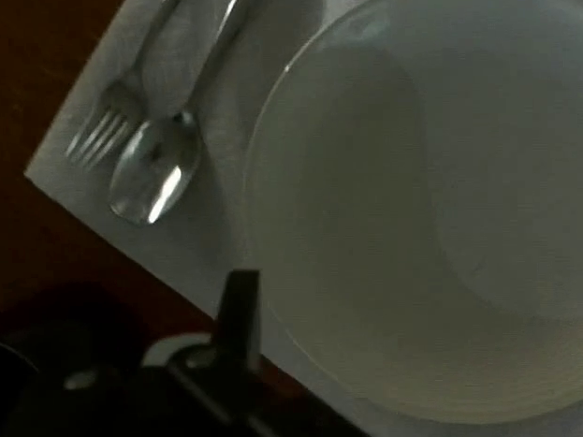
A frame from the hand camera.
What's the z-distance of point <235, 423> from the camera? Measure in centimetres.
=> roughly 9.4 centimetres
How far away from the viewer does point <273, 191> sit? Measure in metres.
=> roughly 0.367 metres
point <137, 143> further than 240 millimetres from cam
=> yep
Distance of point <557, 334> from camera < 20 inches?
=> yep
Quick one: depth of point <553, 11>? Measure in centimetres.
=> roughly 32.1 centimetres
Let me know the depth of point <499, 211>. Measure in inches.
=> roughly 13.8 inches
